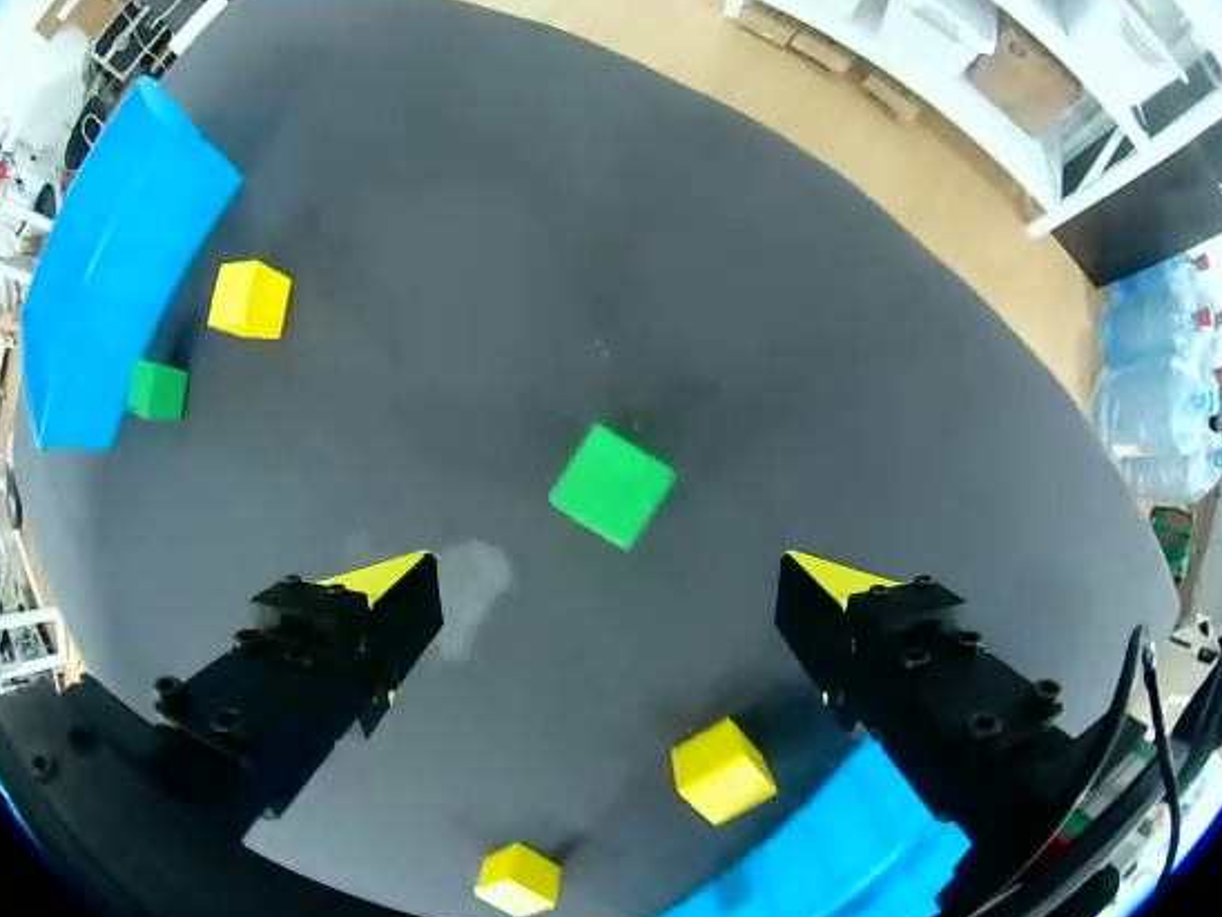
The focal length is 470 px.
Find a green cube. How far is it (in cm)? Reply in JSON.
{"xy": [614, 487], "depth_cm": 14.2}
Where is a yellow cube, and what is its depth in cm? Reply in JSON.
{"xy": [723, 773], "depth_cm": 12.9}
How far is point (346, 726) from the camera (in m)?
0.05
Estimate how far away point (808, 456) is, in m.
0.17
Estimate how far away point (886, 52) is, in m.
0.84
